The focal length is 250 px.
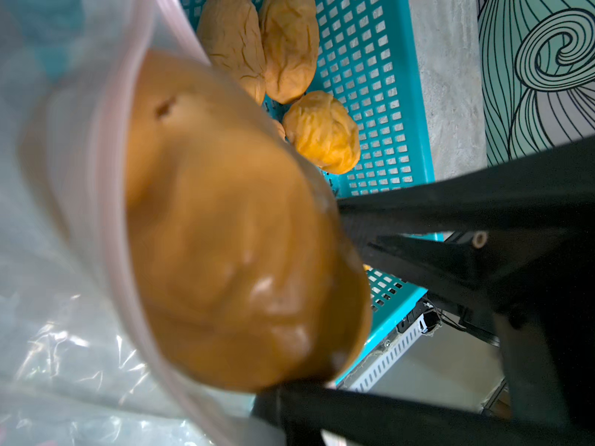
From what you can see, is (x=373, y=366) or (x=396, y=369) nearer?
(x=373, y=366)

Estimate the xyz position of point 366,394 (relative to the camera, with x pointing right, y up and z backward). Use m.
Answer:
(0.017, -0.040, -0.062)

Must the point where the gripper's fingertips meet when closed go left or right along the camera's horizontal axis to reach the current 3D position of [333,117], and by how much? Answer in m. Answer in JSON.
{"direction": "right", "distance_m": 0.042}

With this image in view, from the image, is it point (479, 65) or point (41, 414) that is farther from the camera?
point (479, 65)

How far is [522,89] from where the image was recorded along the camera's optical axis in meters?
0.513

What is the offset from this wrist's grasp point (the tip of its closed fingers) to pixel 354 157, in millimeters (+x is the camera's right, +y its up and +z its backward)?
(68, 119, -186)

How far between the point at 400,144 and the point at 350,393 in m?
0.261

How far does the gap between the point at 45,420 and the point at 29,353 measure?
2.46 inches

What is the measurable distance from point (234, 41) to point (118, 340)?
0.272m

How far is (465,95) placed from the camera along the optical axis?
0.479 metres

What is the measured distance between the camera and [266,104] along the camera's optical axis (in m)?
0.274

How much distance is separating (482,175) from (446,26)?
0.499 metres

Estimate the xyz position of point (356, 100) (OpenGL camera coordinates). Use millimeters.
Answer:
(63, 126, -282)

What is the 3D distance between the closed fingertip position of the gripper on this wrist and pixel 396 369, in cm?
45.7

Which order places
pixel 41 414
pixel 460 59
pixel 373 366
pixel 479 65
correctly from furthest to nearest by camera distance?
pixel 479 65 → pixel 460 59 → pixel 373 366 → pixel 41 414

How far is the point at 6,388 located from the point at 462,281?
332mm

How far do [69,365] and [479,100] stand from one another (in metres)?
0.708

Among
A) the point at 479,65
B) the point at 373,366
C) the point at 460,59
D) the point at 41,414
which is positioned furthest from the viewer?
the point at 479,65

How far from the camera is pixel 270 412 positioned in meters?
0.068

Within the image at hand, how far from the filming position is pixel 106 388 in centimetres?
22.4

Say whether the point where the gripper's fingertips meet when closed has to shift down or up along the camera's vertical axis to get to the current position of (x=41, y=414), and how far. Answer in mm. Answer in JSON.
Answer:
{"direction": "down", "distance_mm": 105}

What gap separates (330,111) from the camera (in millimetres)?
263

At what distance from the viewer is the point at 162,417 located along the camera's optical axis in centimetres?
25.7

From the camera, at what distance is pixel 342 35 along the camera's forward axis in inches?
10.17

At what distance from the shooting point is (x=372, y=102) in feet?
0.895

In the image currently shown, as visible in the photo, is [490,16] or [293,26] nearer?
[293,26]

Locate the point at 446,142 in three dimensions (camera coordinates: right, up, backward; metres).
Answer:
(0.261, 0.132, -0.466)
